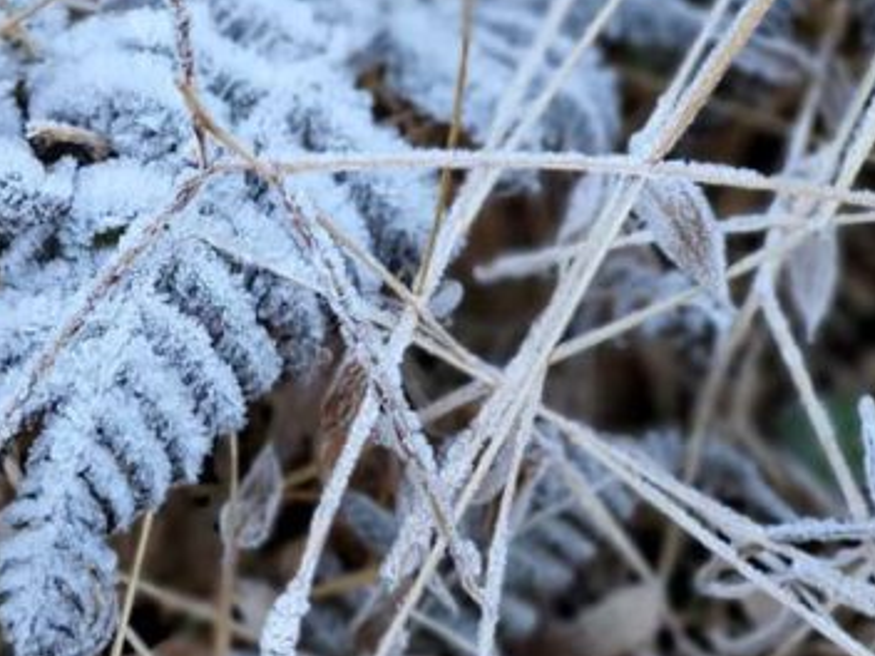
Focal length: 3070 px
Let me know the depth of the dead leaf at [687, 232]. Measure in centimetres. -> Approximately 41.1 centimetres
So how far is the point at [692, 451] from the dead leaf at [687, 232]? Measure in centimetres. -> Approximately 6.7 centimetres
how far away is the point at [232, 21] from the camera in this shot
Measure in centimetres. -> Approximately 44.3 centimetres
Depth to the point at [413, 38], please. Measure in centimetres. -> Approximately 46.5 centimetres
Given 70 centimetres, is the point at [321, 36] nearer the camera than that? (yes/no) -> Yes
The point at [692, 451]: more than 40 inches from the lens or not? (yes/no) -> No
